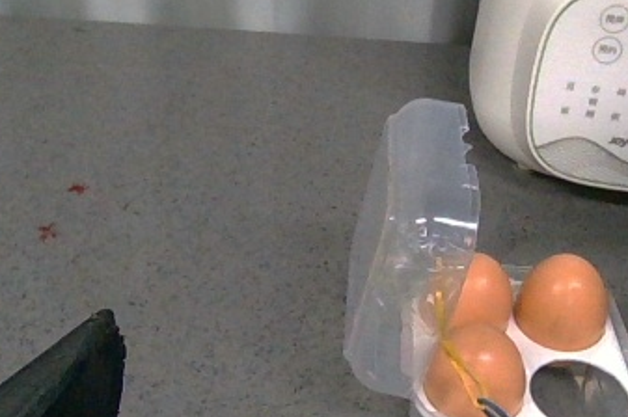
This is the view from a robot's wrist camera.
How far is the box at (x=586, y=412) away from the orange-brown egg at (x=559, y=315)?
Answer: Around 4.2 centimetres.
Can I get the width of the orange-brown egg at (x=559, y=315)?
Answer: Around 3.8 centimetres.
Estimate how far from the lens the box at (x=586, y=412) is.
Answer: Around 31.1 centimetres.
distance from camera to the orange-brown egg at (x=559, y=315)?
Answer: Around 32.6 centimetres.
